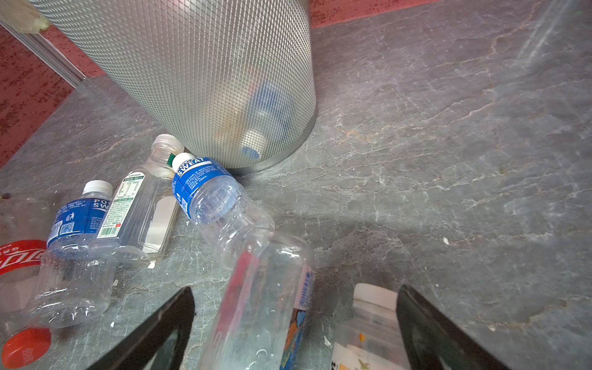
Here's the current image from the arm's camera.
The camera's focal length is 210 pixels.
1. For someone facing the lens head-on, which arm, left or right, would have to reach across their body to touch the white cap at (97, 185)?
left
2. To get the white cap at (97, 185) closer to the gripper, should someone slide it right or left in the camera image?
right
